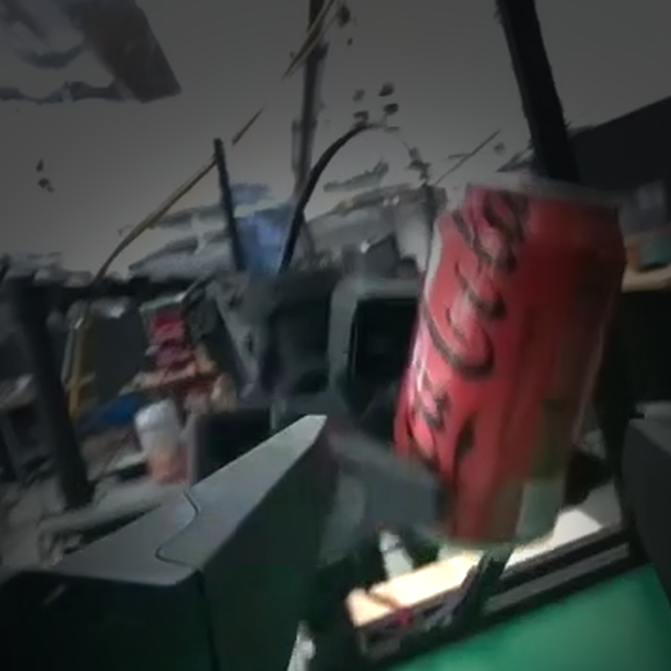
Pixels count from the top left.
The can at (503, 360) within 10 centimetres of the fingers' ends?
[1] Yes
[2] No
1
